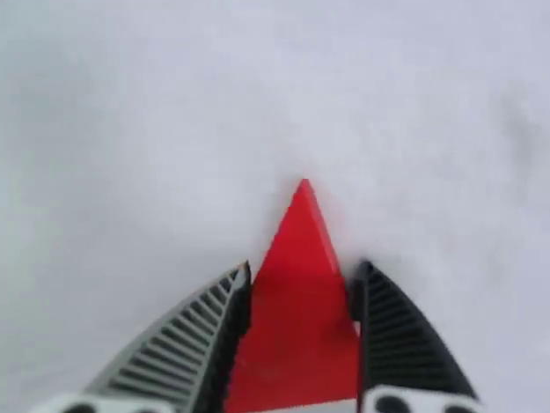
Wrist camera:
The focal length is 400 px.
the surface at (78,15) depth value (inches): 4.7
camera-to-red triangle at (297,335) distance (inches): 5.0
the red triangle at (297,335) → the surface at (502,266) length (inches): 2.6
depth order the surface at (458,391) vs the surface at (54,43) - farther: surface at (54,43)
